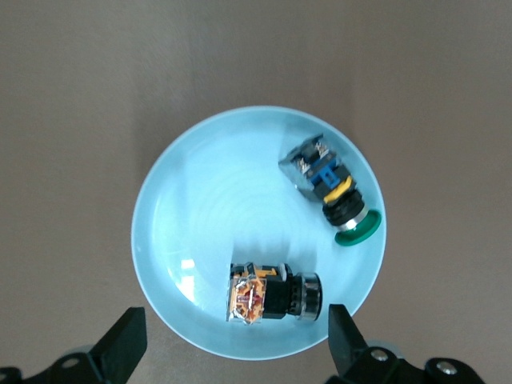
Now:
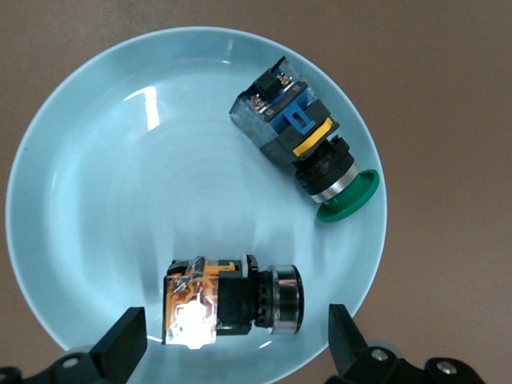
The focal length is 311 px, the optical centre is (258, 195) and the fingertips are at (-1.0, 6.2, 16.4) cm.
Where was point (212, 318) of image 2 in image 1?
[260, 306]
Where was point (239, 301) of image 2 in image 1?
[279, 297]
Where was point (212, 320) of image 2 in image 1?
[260, 308]
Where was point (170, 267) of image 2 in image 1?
[231, 269]
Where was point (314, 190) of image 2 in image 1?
[334, 223]
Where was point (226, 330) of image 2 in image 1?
[268, 315]
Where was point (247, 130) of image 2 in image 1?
[290, 177]
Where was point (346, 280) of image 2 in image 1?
[351, 286]
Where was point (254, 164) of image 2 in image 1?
[293, 200]
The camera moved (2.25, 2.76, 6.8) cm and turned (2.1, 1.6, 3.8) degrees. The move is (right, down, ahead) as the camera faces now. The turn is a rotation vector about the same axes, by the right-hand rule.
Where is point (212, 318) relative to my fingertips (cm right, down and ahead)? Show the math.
In image 1: (260, 306)
Lens distortion: small
Without the rotation = (260, 306) rotated by (-2.1, -1.6, -3.8) degrees = (259, 319)
Shift in x = 259 - 212 = 47 px
Pixels from centre = 259 - 258 = 1 px
Depth = (focal length * move right - pixels from centre * move ahead) / shift = (311 * 2.25 - 1 * 6.8) / 47 = (699.75 - 6.8) / 47 = 692.95 / 47 = 14.7 cm
Right of the camera = (x - centre x) * depth / focal length = (212 - 258) * 14.7 / 311 = -2.2 cm
Down from the camera = (y - centre y) * depth / focal length = (318 - 195) * 14.7 / 311 = 5.8 cm
Offset = (right, down, depth) - fingertips = (-2.2, 5.8, 14.7) - (-1.0, 6.2, 16.4) = (-1.2, -0.4, -1.7) cm
If I closed now, would that point be between the fingertips? yes
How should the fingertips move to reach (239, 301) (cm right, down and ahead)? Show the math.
In image 1: (279, 297)
Lens distortion: small
Without the rotation = (279, 297) rotated by (-2.1, -1.6, -3.8) degrees = (278, 308)
Shift in x = 278 - 239 = 39 px
Pixels from centre = 278 - 258 = 20 px
Depth = (focal length * move right - pixels from centre * move ahead) / shift = (311 * 2.25 - 20 * 6.8) / 39 = (699.75 - 136) / 39 = 563.75 / 39 = 14.5 cm
Right of the camera = (x - centre x) * depth / focal length = (239 - 258) * 14.5 / 311 = -0.9 cm
Down from the camera = (y - centre y) * depth / focal length = (301 - 195) * 14.5 / 311 = 4.9 cm
Offset = (right, down, depth) - fingertips = (-0.9, 4.9, 14.5) - (-1.0, 6.2, 16.4) = (0.1, -1.3, -1.9) cm
If I closed now, would that point be between the fingertips? maybe
